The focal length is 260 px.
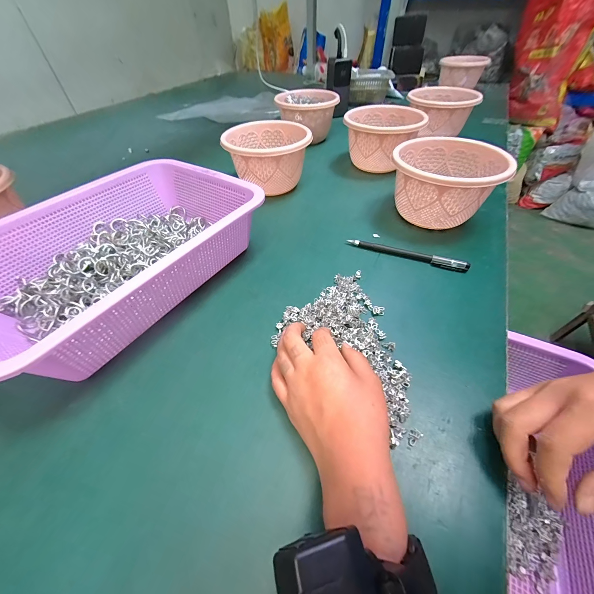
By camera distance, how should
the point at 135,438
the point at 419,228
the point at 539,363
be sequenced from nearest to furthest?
the point at 135,438 → the point at 539,363 → the point at 419,228

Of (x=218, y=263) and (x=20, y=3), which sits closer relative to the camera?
(x=218, y=263)

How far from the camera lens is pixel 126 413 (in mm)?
224

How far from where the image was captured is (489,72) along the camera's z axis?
1.770 m

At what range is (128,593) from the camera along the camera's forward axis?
6.06 inches

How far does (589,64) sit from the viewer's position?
1.628 metres

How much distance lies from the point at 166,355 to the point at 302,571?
214 mm

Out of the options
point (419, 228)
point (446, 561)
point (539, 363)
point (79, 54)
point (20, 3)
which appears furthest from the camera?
point (79, 54)

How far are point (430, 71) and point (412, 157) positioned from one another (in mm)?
2404

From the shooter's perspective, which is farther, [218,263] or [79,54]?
[79,54]

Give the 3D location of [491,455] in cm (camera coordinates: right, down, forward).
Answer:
(14.8, 12.1, 19.7)

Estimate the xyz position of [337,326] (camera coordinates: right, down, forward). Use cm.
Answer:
(4.2, 3.0, 26.6)

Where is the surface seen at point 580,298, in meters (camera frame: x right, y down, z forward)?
(1.285, 0.007, 1.168)

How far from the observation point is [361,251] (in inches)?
14.09

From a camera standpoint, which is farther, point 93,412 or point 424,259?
point 424,259

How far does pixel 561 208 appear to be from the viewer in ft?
5.331

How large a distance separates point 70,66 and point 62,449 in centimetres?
187.3

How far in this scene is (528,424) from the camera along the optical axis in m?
0.172

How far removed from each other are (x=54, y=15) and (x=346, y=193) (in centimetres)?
172.8

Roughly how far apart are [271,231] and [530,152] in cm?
207.8

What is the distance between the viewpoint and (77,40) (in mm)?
1234

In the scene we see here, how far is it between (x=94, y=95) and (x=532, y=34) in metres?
2.643

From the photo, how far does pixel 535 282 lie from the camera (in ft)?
4.079
